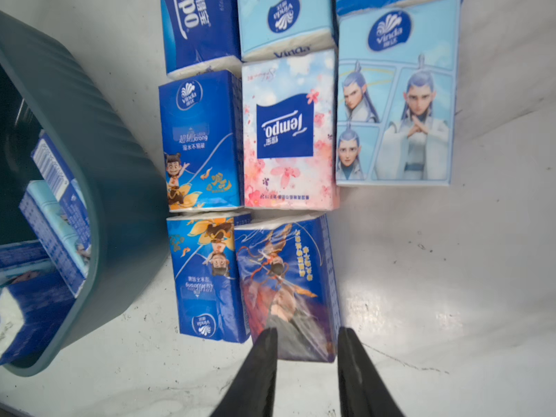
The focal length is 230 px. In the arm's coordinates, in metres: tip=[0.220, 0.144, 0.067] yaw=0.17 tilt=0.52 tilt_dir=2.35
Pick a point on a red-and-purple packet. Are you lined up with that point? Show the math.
Red-and-purple packet: pixel (285, 281)
Spot straight below the gripper: (324, 310)
Offset right in the picture ≈ -0.021 m
Offset up in the picture ≈ 0.012 m
Picture right, in the arm's axes = (cos(yaw), sin(yaw)) = (cos(0.17), sin(0.17)) = (0.986, 0.169)
Picture up, in the arm's axes = (-sin(yaw), cos(yaw)) = (-0.169, 0.986)
Move = offset right × picture right + offset up × picture up = -0.021 × (0.986, 0.169) + 0.012 × (-0.169, 0.986) = (-0.023, 0.008) m
New position = tip + move = (0.220, 0.144) + (-0.023, 0.008) = (0.197, 0.152) m
Distance to move = √((-0.023)² + 0.008²) = 0.024 m
Lined up (within 0.02 m)? 0.024 ≥ 0.02, so no
